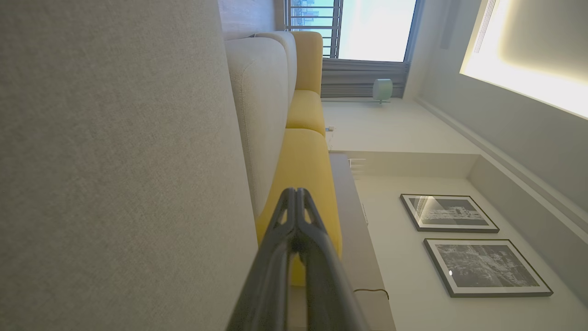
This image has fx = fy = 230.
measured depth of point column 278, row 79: 41 inches
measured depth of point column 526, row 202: 62 inches
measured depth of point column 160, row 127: 7 inches
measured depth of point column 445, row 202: 74 inches
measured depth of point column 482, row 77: 93 inches
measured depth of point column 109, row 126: 6 inches
